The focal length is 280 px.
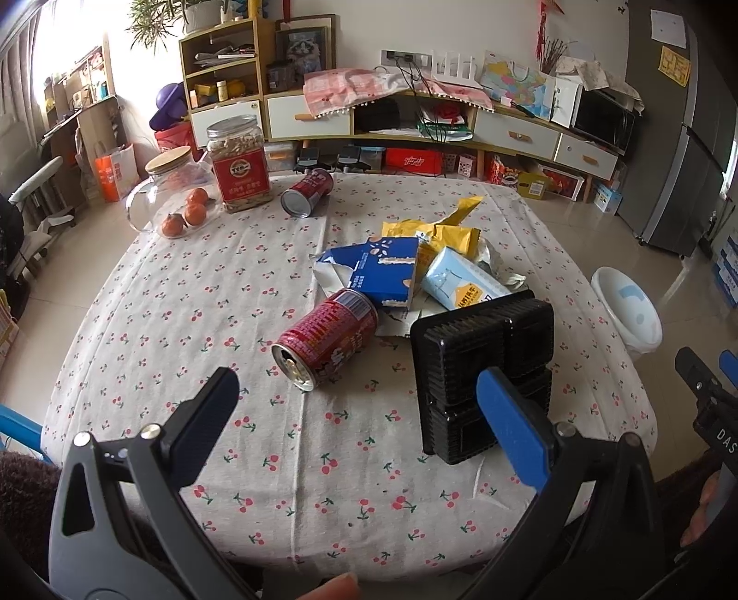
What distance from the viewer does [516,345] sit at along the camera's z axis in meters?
0.166

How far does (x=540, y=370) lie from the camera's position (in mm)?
178

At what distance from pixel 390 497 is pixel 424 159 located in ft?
4.450

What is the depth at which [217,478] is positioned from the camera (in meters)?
0.170

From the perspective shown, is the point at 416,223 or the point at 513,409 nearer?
the point at 513,409

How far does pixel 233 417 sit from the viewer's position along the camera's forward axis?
21.0cm

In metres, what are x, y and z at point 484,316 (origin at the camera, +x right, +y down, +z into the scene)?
(0.085, 0.018, 0.175)

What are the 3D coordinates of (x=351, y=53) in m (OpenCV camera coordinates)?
(-0.029, -1.168, 1.043)

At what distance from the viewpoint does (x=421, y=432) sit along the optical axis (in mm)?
210

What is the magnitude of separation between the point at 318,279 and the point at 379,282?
8.8 cm

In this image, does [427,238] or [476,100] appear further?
[476,100]

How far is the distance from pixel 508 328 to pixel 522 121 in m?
1.329

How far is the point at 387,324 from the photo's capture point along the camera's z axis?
26.8cm

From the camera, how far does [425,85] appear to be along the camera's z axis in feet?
3.148

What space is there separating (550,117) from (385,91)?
91.9 cm

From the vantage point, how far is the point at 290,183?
1.633 ft

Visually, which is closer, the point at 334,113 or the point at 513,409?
the point at 513,409

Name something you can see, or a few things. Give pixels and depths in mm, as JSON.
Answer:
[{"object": "table", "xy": [152, 296], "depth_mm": 308}, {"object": "tipped red can", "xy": [328, 344], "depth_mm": 213}, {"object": "black plastic tray", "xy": [480, 360], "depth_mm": 161}]
